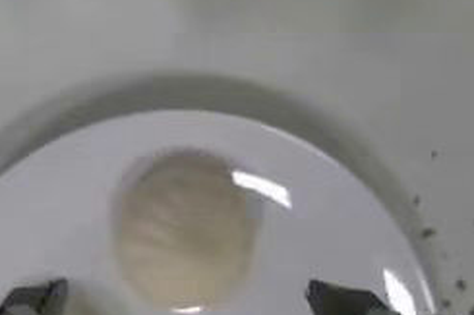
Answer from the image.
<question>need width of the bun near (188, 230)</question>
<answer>Roughly 7.6 cm.</answer>
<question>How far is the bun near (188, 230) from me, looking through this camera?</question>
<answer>I'd estimate 33.8 cm.</answer>
